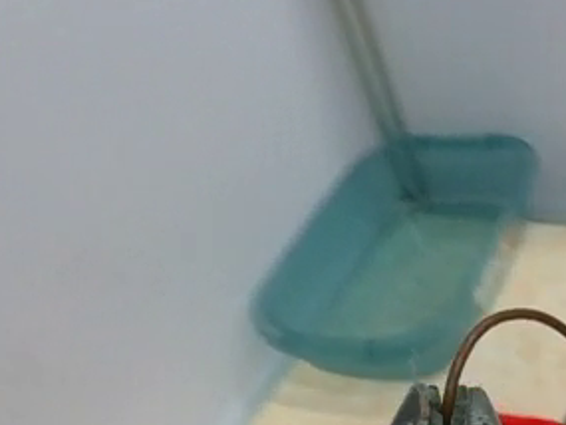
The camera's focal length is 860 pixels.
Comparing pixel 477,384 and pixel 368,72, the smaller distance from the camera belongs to pixel 477,384.
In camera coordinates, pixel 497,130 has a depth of 104.1 cm.
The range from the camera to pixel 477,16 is 96.2 cm.
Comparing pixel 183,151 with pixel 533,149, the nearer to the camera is pixel 183,151.
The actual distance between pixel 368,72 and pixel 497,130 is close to 17.6 cm.
